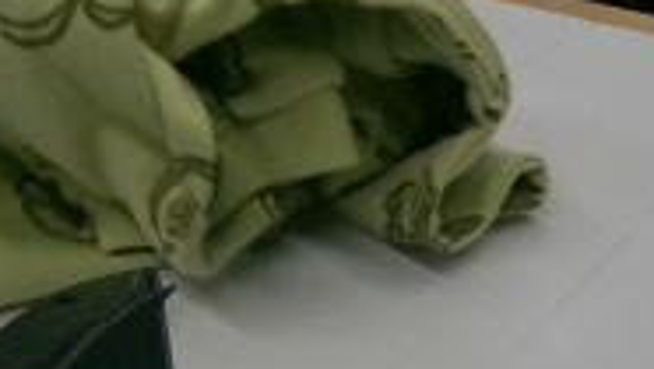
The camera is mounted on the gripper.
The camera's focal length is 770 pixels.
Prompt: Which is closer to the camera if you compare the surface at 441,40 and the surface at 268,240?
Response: I'd say the surface at 441,40.

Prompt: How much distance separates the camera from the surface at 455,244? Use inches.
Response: Estimated at 9.5 inches.

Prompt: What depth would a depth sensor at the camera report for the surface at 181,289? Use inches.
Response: It's about 9.8 inches away.

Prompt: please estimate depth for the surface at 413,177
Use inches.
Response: About 9.7 inches.

